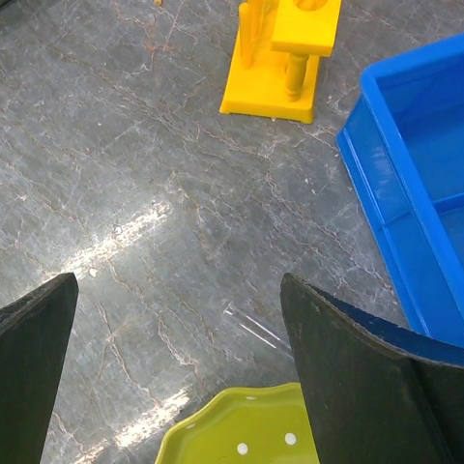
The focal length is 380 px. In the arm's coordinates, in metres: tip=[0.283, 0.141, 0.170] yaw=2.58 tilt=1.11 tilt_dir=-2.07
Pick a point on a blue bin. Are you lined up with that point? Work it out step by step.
Blue bin: pixel (415, 140)
Going straight down, the gripper lands at: (203, 306)
Offset right in the picture ≈ 0.173 m
Offset up in the picture ≈ 0.128 m
Picture right, in the arm's axes = (cos(yaw), sin(yaw)) = (cos(2.58), sin(2.58)) = (-0.846, 0.533)
Picture up, in the arm's axes = (-sin(yaw), cos(yaw)) = (-0.533, -0.846)
Move = offset right × picture right + offset up × picture up = 0.173 × (-0.846, 0.533) + 0.128 × (-0.533, -0.846) = (-0.215, -0.016) m
New position = tip + move = (0.283, 0.141) + (-0.215, -0.016) = (0.068, 0.125) m
Length of the move = √((-0.215)² + (-0.016)²) = 0.216 m
Lined up (within 0.02 m)? 0.216 ≥ 0.02, so no
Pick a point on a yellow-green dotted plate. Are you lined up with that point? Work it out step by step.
Yellow-green dotted plate: pixel (258, 425)
Going straight down, the gripper lands at: (203, 306)
Offset right in the picture ≈ 0.038 m
Offset up in the picture ≈ -0.085 m
Picture right, in the arm's axes = (cos(yaw), sin(yaw)) = (cos(2.58), sin(2.58)) = (-0.846, 0.533)
Picture up, in the arm's axes = (-sin(yaw), cos(yaw)) = (-0.533, -0.846)
Move = offset right × picture right + offset up × picture up = 0.038 × (-0.846, 0.533) + (-0.085) × (-0.533, -0.846) = (0.013, 0.092) m
New position = tip + move = (0.283, 0.141) + (0.013, 0.092) = (0.296, 0.233) m
Length of the move = √(0.013² + 0.092²) = 0.093 m
Lined up (within 0.02 m)? 0.093 ≥ 0.02, so no
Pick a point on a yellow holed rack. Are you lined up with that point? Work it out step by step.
Yellow holed rack: pixel (284, 36)
Going straight down, the gripper lands at: (203, 306)
Offset right in the picture ≈ 0.060 m
Offset up in the picture ≈ 0.163 m
Picture right, in the arm's axes = (cos(yaw), sin(yaw)) = (cos(2.58), sin(2.58)) = (-0.846, 0.533)
Picture up, in the arm's axes = (-sin(yaw), cos(yaw)) = (-0.533, -0.846)
Move = offset right × picture right + offset up × picture up = 0.060 × (-0.846, 0.533) + 0.163 × (-0.533, -0.846) = (-0.138, -0.106) m
New position = tip + move = (0.283, 0.141) + (-0.138, -0.106) = (0.145, 0.035) m
Length of the move = √((-0.138)² + (-0.106)²) = 0.174 m
Lined up (within 0.02 m)? 0.174 ≥ 0.02, so no
